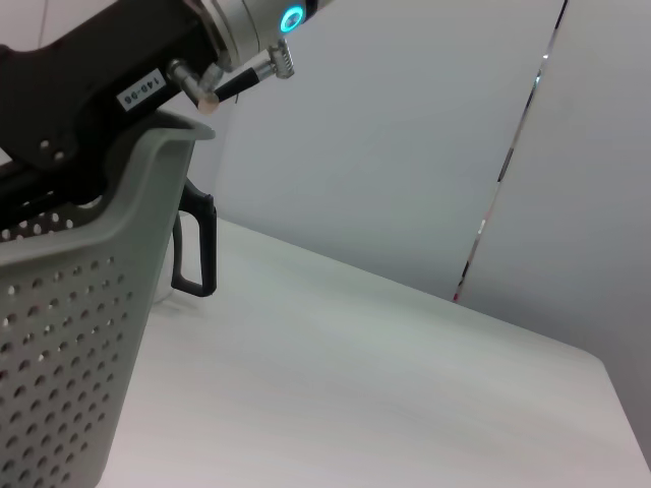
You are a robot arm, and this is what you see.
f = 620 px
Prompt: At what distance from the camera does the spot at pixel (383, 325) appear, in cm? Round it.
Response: 68 centimetres.

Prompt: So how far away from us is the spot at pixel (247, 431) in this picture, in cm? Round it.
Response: About 41 centimetres from the camera.

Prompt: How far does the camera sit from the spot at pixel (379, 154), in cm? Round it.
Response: Estimated at 88 centimetres.

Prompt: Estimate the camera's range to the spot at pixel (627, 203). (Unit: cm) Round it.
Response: Roughly 83 centimetres.

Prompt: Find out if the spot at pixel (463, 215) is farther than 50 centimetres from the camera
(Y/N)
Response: Y

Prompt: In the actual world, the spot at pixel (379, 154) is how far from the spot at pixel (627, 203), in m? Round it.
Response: Looks like 0.33 metres.

